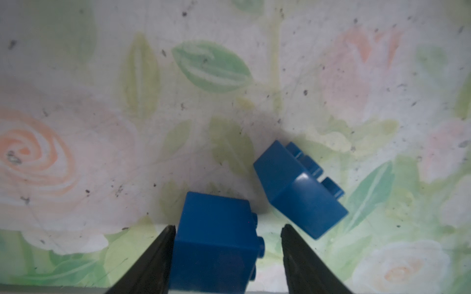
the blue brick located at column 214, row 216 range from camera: 86 mm
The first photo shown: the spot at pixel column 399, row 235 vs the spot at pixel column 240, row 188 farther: the spot at pixel column 399, row 235
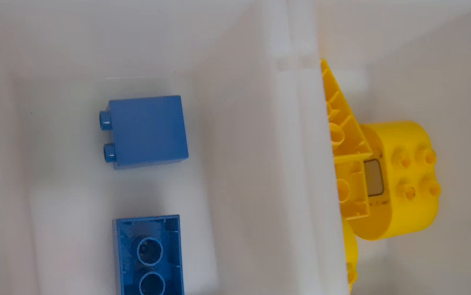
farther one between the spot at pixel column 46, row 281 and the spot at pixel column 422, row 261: the spot at pixel column 422, row 261
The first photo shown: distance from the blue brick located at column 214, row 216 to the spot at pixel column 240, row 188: 23 mm
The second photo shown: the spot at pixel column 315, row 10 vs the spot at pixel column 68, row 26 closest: the spot at pixel column 68, row 26
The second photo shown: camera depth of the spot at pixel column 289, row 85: 150 mm
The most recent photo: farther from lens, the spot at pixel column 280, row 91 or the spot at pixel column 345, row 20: the spot at pixel column 345, row 20
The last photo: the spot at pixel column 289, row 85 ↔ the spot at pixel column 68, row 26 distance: 87 mm
